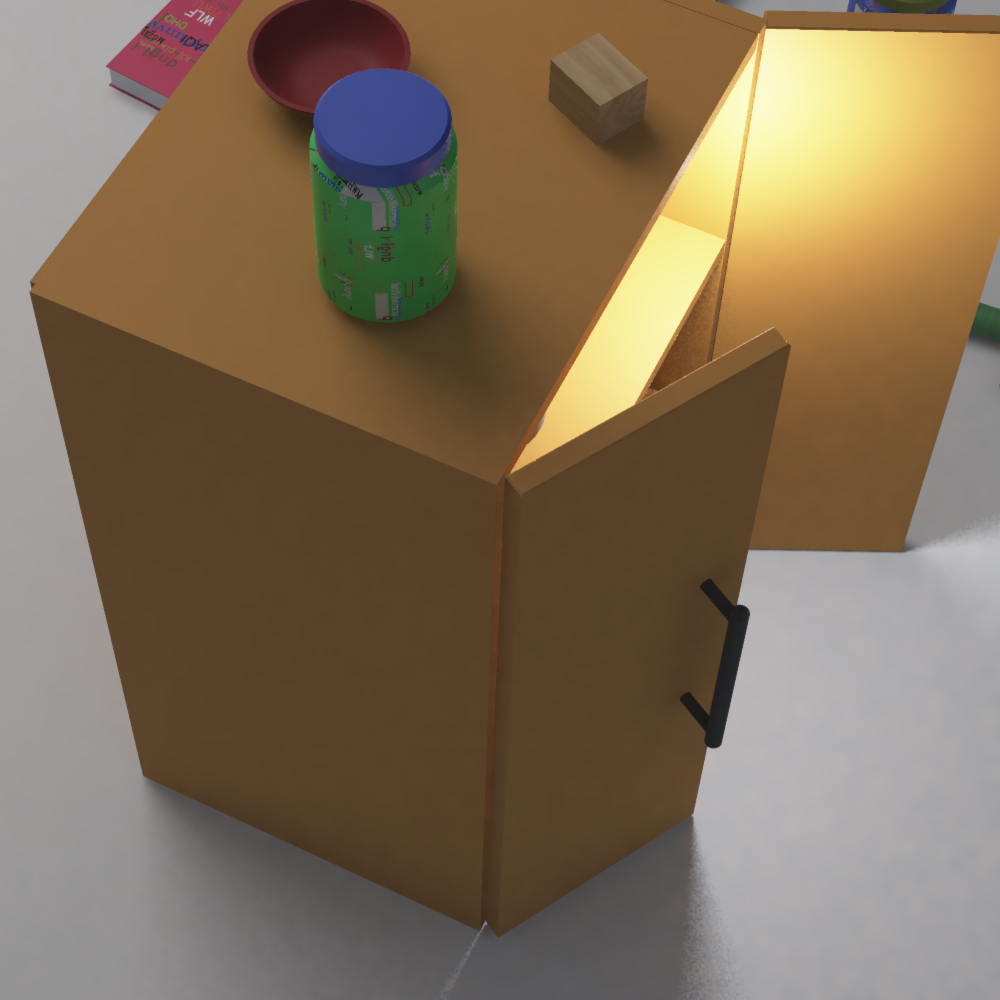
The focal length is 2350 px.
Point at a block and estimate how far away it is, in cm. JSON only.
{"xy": [597, 89], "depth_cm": 120.4}
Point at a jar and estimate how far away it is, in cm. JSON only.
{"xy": [384, 194], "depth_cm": 107.4}
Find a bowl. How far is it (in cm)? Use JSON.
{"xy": [322, 48], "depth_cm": 125.2}
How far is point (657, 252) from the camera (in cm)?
140.9
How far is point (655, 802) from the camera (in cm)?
153.6
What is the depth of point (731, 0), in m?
2.026
